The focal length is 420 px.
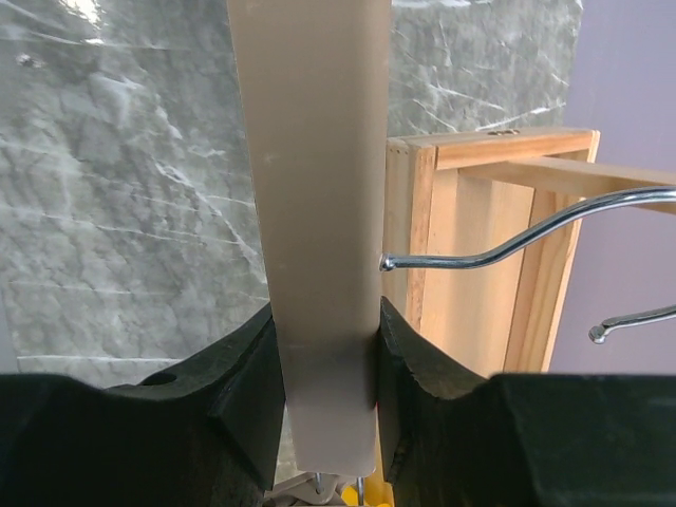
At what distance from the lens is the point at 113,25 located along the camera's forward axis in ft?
0.617

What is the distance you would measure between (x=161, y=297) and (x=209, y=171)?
0.078 metres

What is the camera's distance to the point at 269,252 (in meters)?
0.099

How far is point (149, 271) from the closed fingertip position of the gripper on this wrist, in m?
0.132

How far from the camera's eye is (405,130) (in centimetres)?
31.0

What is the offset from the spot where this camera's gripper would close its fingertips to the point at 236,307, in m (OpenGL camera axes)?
(-0.066, -0.018, -0.121)

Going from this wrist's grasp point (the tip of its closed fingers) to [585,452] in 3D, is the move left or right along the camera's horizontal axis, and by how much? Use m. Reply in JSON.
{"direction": "right", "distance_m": 0.023}

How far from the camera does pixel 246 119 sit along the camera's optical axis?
8.1 cm

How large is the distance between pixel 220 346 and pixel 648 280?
1.486 ft

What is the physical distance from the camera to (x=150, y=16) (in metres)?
0.195

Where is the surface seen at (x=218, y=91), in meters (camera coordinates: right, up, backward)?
(-0.069, 0.086, -0.224)

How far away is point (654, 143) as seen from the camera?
0.381 m

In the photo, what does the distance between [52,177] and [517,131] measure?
1.094 feet

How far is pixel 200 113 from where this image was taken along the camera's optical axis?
22.2 centimetres

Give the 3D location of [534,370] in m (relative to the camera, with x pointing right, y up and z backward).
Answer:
(0.218, -0.137, -0.477)

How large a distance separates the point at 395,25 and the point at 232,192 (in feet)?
0.515

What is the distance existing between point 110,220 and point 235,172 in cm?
7.1

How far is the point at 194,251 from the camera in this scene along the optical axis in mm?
243

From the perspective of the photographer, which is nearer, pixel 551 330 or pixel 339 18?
pixel 339 18

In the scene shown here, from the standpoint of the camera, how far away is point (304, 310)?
0.107 metres

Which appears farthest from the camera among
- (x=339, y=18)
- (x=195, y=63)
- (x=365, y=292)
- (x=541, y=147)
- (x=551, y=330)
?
(x=551, y=330)

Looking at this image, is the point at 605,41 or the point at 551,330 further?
the point at 551,330

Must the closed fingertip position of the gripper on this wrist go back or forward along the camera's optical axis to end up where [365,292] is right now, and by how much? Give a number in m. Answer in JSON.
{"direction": "back", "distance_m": 0.047}

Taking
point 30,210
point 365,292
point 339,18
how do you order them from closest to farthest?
point 339,18 < point 365,292 < point 30,210

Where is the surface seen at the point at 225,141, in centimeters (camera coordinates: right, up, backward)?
(-6.8, 6.2, -23.4)

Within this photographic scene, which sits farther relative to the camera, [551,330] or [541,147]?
[551,330]

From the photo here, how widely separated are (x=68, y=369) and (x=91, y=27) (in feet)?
0.560
